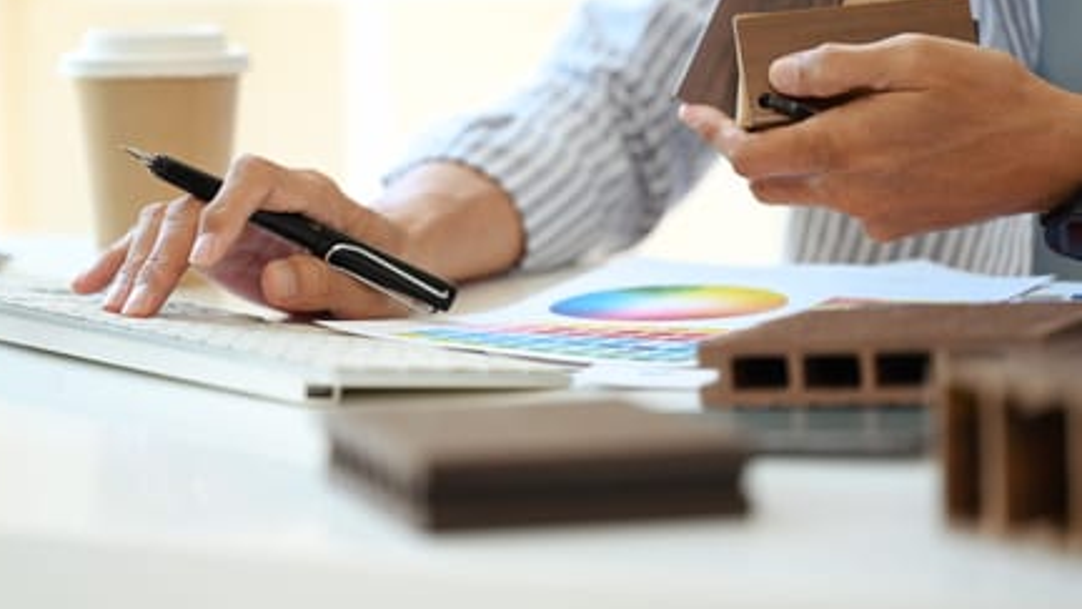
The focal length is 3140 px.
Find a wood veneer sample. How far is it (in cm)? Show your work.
Pixel: (537, 459)
Edges: (331, 454), (742, 464)
Size in pixels = sqrt((742 - 331)**2 + (464 - 454)**2) = 411 px
True size ~ 12.4 cm
Depth = focal length * true size / size in pixels = 3140 * 12.4 / 411 = 94.7 cm
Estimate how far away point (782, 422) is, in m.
1.040
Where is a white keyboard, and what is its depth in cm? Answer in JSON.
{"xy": [186, 342], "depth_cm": 120.4}
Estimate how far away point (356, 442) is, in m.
0.982
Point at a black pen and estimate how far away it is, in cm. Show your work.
Pixel: (316, 239)
Edges: (123, 149), (452, 301)
Size in pixels = sqrt((452 - 123)**2 + (301 - 149)**2) = 362 px
True size ~ 15.2 cm
Depth = focal length * true size / size in pixels = 3140 * 15.2 / 362 = 131.8 cm
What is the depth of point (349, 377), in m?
1.133
